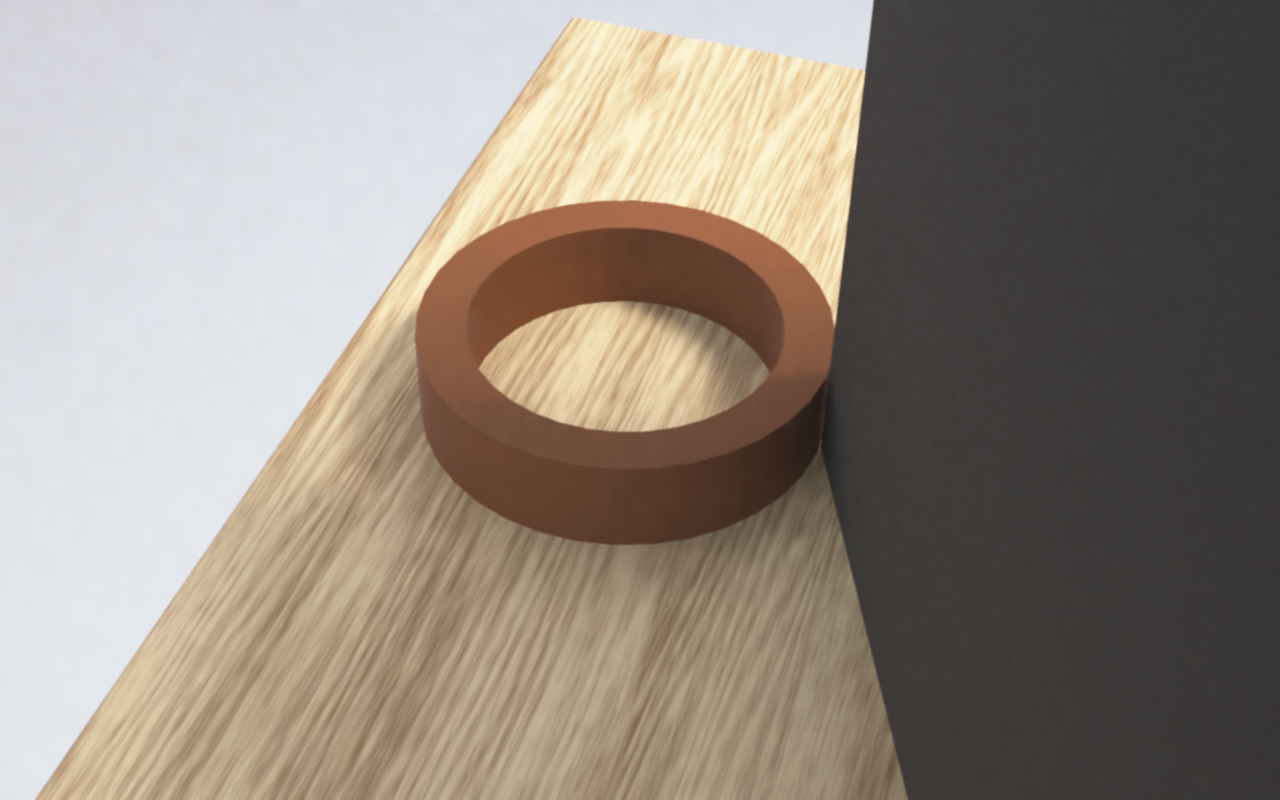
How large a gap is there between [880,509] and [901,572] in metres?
0.020

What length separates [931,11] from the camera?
1.023ft

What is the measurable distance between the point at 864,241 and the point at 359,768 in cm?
14.8

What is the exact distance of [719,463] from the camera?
1.313ft

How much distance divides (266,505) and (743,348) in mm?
127

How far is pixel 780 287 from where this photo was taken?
44.3cm

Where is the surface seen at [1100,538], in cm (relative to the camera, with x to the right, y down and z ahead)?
(6.1, 1.8, 23.9)

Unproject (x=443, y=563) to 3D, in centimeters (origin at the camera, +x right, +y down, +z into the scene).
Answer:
(-4.4, 3.7, 40.6)

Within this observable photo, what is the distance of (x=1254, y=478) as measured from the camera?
190 millimetres

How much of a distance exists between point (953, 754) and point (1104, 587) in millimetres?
93

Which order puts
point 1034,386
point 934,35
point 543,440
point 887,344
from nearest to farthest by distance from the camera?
1. point 1034,386
2. point 934,35
3. point 887,344
4. point 543,440

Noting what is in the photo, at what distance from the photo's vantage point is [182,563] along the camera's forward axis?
150.1cm

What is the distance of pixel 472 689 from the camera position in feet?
1.245

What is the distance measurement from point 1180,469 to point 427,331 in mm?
247

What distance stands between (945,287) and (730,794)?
115 millimetres

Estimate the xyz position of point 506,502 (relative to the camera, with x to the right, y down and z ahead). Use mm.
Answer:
(-30, 23, 413)

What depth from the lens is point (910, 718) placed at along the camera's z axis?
35.5 cm

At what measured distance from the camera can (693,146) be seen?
531mm

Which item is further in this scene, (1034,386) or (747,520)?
(747,520)

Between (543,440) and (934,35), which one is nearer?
(934,35)

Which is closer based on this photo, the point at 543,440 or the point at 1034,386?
the point at 1034,386

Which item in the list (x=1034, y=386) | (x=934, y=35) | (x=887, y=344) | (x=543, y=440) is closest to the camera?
(x=1034, y=386)

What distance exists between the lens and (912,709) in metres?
0.353
